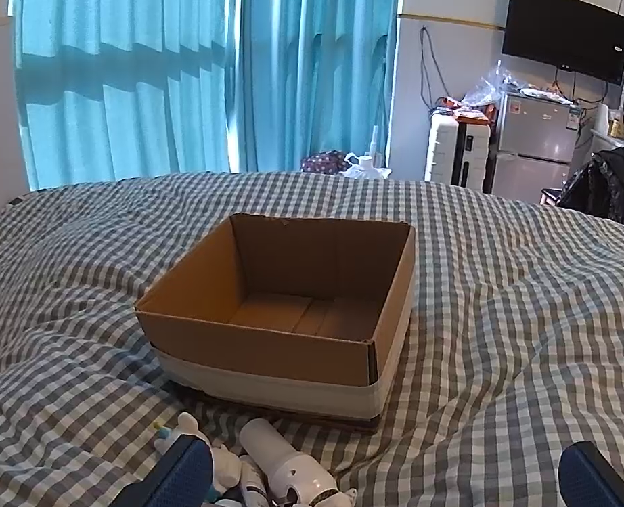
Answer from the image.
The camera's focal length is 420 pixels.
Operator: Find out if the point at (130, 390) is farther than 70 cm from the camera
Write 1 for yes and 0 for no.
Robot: 0
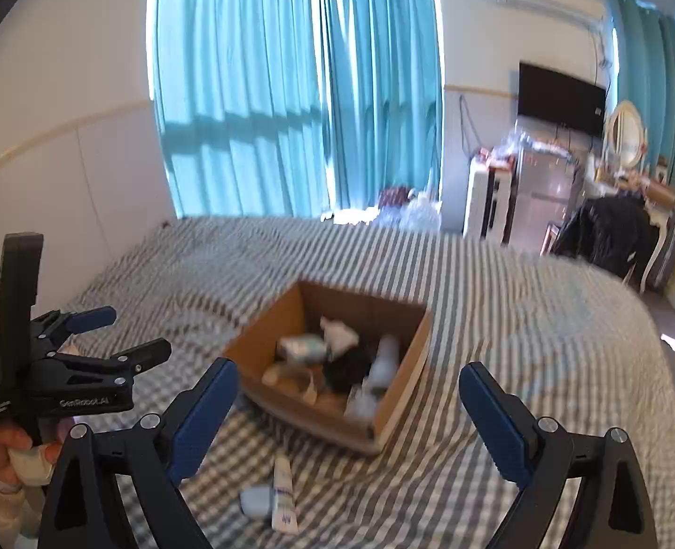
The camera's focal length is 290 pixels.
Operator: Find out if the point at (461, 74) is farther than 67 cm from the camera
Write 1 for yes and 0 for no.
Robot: 1
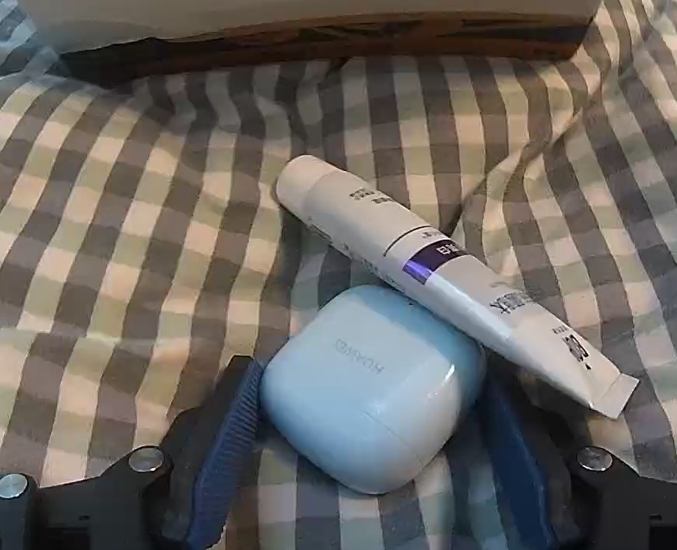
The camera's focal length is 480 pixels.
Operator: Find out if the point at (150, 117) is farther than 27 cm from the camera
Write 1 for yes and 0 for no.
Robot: 0
